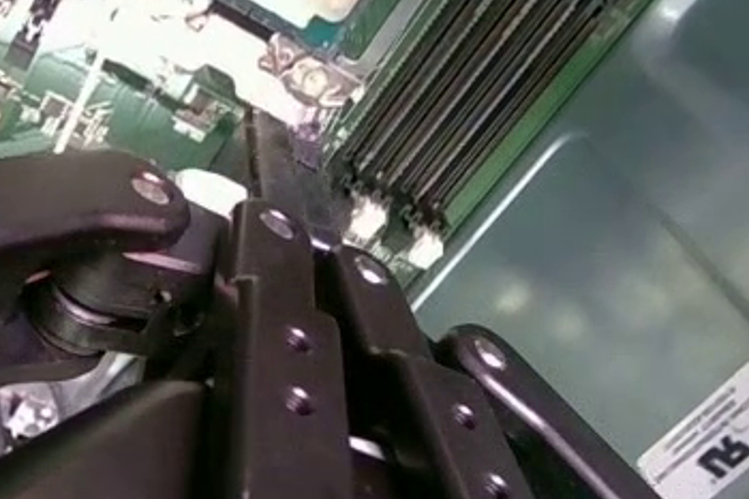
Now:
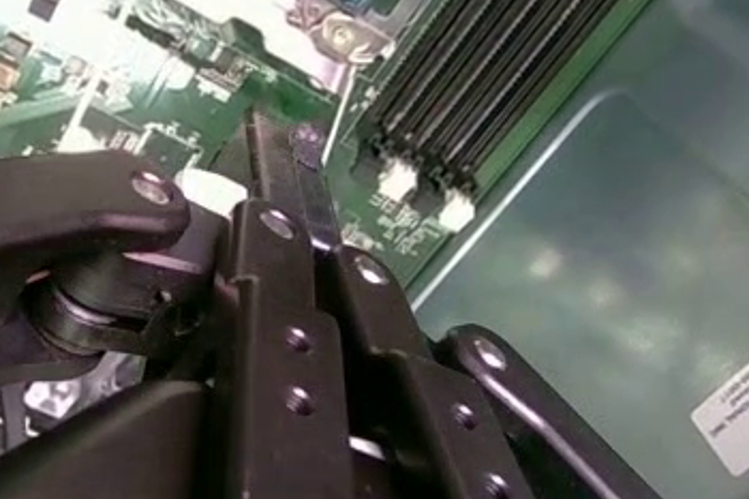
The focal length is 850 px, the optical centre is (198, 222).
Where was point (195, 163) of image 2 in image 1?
hidden
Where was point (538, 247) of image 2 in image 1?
[505, 283]
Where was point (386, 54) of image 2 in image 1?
[356, 97]
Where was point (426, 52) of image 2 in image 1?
[396, 95]
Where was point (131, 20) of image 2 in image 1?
[108, 64]
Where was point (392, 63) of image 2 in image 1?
[362, 105]
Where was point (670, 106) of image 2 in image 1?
[629, 151]
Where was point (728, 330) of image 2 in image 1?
[674, 379]
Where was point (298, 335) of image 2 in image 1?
on the gripper
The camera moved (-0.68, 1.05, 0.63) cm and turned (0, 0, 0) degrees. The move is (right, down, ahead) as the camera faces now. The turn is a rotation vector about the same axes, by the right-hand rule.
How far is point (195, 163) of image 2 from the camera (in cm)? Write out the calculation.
In image 1: hidden, so can't triangulate
Estimated depth ≈ 24.7 cm
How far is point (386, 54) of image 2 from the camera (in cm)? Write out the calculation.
In image 1: (356, 97)
Lens distortion: small
With the camera's turn undone = (356, 97) rotated by (0, 0, 0) degrees = (356, 97)
Parallax in y = 97 - 54 = 43 px
Pixels from centre = 97 - 222 = -125 px
Depth = (focal length * move down - pixels from centre * move ahead) / parallax = (850 * 1.05 - (-125) * 0.63) / 43 = (892.5 - (-78.75)) / 43 = 971.25 / 43 = 22.6 cm
